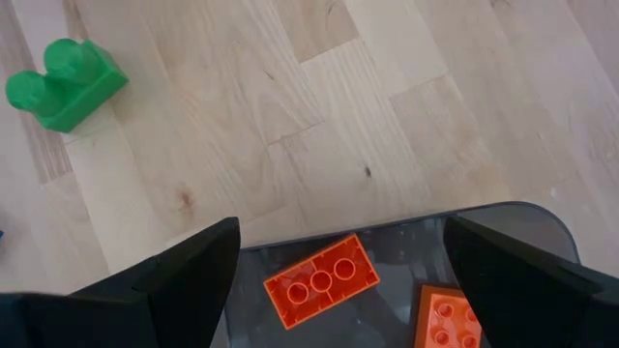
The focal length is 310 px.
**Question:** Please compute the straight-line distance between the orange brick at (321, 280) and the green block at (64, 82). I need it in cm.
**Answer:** They're about 21.1 cm apart.

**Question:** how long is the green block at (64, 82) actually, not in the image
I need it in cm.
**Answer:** around 6.3 cm

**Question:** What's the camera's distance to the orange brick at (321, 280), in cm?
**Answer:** 18.7 cm, roughly.

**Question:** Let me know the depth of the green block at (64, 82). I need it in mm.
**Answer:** Its depth is about 205 mm.

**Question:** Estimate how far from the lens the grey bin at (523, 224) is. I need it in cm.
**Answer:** Its depth is about 20.3 cm.

